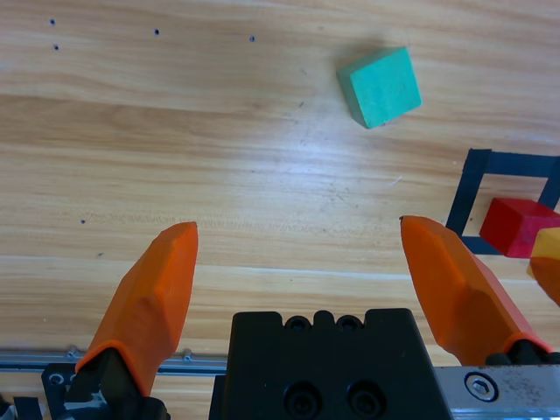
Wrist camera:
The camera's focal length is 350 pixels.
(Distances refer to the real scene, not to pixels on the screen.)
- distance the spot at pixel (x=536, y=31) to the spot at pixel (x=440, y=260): 9.9 inches.
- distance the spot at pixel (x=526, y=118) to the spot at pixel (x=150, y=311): 12.7 inches.
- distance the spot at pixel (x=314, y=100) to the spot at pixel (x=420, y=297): 7.3 inches.
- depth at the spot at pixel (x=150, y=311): 3.7 inches.
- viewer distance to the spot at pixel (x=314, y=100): 10.4 inches.
